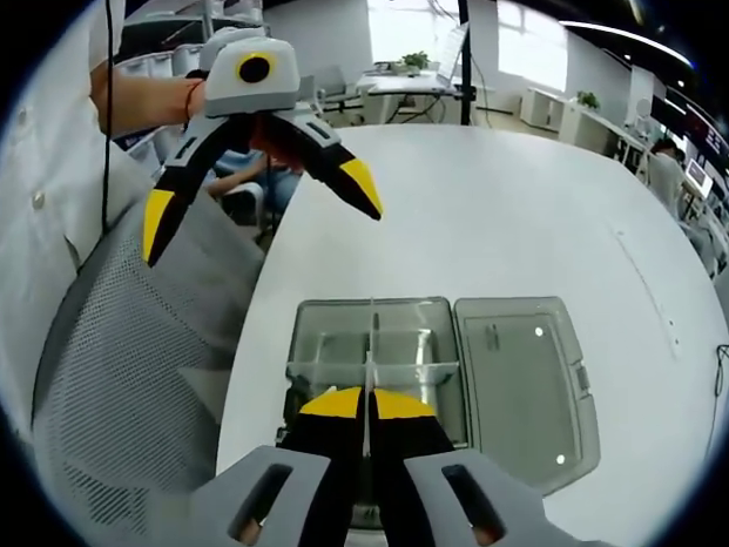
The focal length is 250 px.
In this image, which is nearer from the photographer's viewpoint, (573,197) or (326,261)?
(326,261)

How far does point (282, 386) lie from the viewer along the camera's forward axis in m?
0.19

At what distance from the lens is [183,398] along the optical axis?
0.549 feet

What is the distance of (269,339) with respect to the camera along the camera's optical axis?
0.729 feet

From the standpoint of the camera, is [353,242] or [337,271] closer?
[337,271]

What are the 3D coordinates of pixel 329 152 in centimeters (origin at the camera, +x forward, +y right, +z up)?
(17.0, -2.7, 9.2)

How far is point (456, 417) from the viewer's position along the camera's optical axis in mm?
139

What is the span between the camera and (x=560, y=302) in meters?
0.17

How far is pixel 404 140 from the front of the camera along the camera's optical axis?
20.57 inches

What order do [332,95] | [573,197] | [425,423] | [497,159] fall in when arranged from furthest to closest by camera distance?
[332,95]
[497,159]
[573,197]
[425,423]

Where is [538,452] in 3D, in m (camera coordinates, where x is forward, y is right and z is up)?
(0.108, 0.124, -0.127)

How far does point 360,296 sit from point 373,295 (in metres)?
0.01

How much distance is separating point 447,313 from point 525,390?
88 millimetres

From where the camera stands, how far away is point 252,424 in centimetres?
16.8

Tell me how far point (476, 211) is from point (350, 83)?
13.582ft

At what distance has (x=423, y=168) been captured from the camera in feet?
1.36

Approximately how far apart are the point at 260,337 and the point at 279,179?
886mm

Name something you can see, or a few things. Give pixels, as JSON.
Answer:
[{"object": "clear divider", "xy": [369, 343]}]
